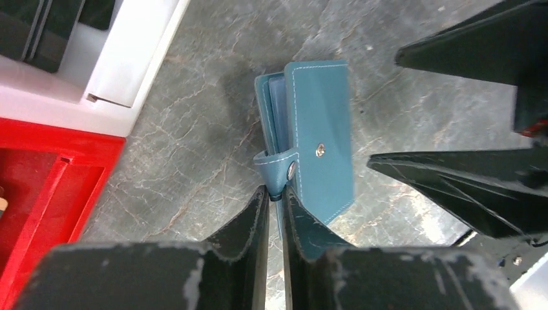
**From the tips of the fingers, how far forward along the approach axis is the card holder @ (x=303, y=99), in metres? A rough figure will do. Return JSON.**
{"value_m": 0.04}

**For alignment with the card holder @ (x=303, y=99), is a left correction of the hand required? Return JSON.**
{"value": false}

